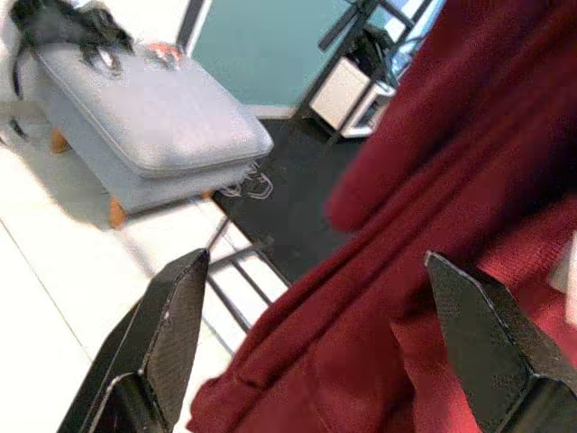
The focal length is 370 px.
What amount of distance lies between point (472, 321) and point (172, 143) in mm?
825

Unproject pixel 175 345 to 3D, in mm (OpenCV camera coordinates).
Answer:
(-25, 29, 79)

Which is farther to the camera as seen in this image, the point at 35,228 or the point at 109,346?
the point at 35,228

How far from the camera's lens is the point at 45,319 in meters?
0.765

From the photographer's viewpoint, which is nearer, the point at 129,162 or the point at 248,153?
the point at 129,162

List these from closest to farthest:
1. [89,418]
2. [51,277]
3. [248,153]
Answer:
[89,418] → [51,277] → [248,153]

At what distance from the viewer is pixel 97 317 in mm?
819

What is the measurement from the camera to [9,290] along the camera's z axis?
76.9 cm

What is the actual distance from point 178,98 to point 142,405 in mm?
988

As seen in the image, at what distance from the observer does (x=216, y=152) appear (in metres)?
0.926

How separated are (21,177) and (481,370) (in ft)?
3.815

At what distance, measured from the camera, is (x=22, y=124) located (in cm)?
107.1

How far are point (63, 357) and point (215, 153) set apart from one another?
555 mm

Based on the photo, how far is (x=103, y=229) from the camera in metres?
0.977

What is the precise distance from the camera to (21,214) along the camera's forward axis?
2.917ft

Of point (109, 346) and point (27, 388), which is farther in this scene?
point (27, 388)

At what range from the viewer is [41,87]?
0.913 metres

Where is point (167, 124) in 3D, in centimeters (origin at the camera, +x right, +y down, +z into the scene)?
(-28.9, -20.7, 85.9)

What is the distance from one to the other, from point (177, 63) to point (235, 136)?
318 millimetres

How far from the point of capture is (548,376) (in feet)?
0.214

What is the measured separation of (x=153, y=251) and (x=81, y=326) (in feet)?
0.898

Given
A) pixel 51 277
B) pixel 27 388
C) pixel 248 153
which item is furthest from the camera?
pixel 248 153

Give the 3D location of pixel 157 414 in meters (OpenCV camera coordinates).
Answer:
(-0.027, 0.042, 0.074)
